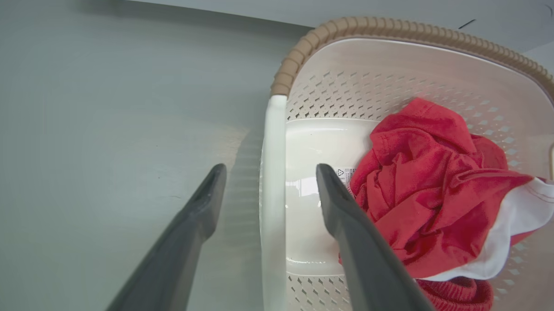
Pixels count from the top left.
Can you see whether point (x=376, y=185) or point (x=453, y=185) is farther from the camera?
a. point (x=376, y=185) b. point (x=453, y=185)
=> a
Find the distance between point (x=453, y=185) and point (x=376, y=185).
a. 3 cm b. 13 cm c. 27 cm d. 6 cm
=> d
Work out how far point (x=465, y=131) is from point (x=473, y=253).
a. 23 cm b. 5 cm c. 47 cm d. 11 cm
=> d
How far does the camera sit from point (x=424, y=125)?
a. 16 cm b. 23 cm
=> b
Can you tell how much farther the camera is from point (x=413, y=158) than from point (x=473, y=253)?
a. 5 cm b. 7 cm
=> a
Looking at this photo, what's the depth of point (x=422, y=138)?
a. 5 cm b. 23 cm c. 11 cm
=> b
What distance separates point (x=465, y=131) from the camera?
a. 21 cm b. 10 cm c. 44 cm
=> a
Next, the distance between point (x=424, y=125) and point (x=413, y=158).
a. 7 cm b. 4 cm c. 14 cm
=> b
